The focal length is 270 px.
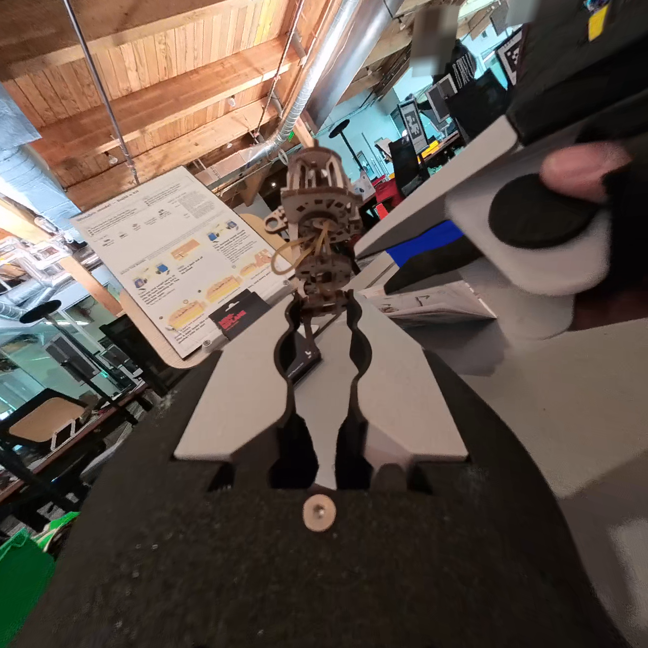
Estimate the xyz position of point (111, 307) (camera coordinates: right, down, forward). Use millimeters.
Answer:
(-3316, -255, 4236)

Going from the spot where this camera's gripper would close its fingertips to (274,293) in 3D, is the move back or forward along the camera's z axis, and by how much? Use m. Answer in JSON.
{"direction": "forward", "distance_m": 0.386}

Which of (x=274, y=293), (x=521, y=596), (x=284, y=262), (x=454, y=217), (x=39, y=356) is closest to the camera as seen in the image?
(x=521, y=596)

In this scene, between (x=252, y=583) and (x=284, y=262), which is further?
(x=284, y=262)

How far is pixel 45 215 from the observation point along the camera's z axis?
114.50 inches

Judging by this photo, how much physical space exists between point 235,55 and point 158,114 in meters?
1.509

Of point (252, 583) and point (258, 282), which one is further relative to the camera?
point (258, 282)

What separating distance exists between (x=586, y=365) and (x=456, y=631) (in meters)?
0.218

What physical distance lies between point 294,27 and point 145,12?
2.117 meters

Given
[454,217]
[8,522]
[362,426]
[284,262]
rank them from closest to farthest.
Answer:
[362,426] < [454,217] < [284,262] < [8,522]

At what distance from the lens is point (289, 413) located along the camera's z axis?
0.073m

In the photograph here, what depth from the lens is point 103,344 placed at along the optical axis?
16.336 feet

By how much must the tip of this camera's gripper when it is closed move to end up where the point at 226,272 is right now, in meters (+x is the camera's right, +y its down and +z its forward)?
(-0.204, -0.094, 0.418)

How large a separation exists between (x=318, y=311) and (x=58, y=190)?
12.784 feet

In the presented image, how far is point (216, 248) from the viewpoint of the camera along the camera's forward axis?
59.2 cm

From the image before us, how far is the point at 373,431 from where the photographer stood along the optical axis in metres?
0.069

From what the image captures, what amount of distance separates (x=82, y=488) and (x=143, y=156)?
15.748 ft

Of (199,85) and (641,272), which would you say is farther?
(199,85)

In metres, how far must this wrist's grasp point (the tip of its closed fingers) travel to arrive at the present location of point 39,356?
6.992

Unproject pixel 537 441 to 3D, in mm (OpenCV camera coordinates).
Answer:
(129, 72, 165)

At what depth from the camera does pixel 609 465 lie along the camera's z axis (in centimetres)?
13.7

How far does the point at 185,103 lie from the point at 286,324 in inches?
196.86

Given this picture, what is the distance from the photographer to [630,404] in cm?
15.2

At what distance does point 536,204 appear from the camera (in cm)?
8.3

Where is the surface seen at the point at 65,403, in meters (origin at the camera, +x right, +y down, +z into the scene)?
(-1.789, 0.550, 1.880)

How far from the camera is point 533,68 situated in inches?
53.52

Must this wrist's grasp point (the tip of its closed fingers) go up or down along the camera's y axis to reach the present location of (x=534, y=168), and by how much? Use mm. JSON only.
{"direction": "up", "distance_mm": 34}
